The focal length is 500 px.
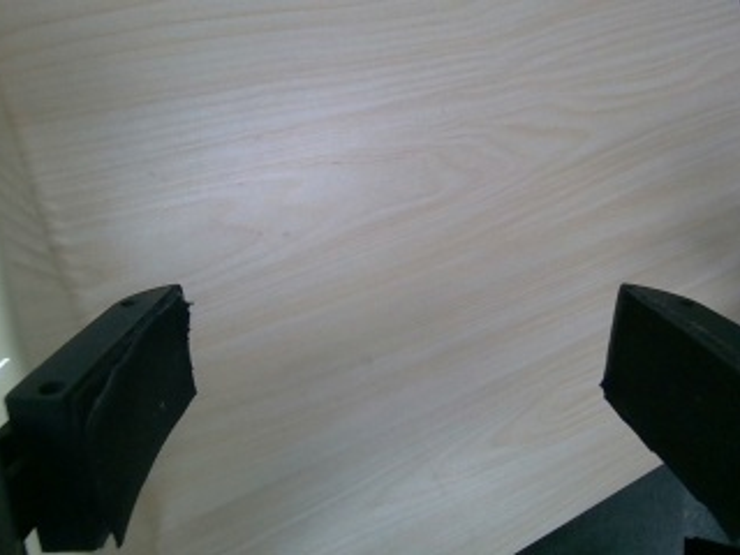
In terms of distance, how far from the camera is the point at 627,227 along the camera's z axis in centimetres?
36.5

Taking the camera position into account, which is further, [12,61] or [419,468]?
[419,468]

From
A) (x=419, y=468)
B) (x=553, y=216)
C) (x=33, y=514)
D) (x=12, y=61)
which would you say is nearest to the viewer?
(x=33, y=514)

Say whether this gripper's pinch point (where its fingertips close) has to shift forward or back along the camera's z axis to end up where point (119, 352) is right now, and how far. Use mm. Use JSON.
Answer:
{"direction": "back", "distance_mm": 42}

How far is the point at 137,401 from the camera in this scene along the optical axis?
2.97 inches

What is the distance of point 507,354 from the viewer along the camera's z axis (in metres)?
0.324

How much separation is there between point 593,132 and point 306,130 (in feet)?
0.677

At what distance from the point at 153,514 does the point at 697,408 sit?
9.90 inches

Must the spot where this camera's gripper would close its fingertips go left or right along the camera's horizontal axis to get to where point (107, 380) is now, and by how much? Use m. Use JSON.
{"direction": "left", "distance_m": 0.041}

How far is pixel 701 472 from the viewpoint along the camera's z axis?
78 mm

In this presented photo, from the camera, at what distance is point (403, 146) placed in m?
0.304

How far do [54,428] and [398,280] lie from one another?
0.246 metres

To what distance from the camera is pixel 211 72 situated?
26.6cm

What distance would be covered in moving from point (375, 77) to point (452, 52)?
0.057m

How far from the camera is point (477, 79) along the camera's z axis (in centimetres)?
32.5

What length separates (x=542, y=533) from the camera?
1.071 ft

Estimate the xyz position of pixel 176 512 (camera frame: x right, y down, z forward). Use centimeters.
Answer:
(-9.9, 12.0, 25.0)

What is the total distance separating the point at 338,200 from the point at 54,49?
16.2cm

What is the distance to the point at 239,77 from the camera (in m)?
0.271

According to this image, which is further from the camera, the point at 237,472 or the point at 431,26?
the point at 431,26

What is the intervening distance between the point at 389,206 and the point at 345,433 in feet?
0.439

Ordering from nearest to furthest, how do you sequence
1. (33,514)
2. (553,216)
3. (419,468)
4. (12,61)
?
1. (33,514)
2. (12,61)
3. (419,468)
4. (553,216)

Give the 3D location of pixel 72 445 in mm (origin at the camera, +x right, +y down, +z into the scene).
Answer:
(-38, 21, 62)

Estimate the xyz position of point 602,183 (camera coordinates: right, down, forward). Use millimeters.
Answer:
(162, -66, 358)

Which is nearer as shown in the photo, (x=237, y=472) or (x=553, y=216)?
(x=237, y=472)

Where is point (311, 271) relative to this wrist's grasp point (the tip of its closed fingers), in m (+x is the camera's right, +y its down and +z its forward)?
(-0.038, -0.011, 0.167)

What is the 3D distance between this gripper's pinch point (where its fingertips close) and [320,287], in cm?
17.2
